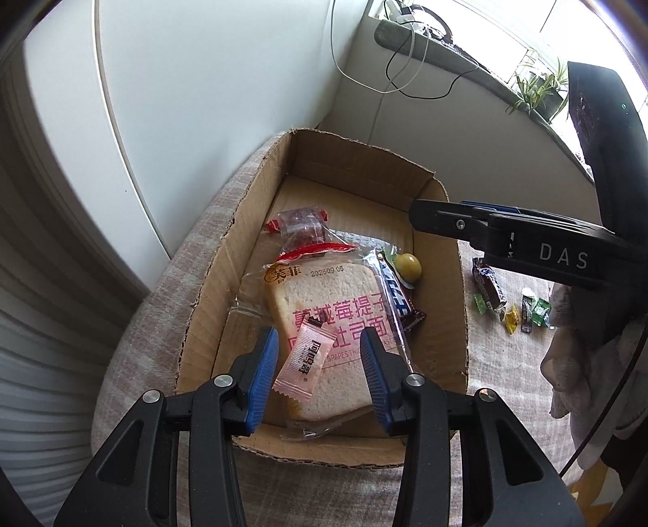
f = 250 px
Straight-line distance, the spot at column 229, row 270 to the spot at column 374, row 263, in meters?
Close to 0.104 meters.
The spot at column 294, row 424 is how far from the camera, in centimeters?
About 12.8 centimeters.
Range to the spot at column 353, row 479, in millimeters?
Somewhere near 139 millimeters.
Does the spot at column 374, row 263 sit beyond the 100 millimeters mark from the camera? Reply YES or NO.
YES.
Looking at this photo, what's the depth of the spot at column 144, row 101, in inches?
Looks like 3.7 inches.
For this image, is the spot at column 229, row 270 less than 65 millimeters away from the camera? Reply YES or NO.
NO.
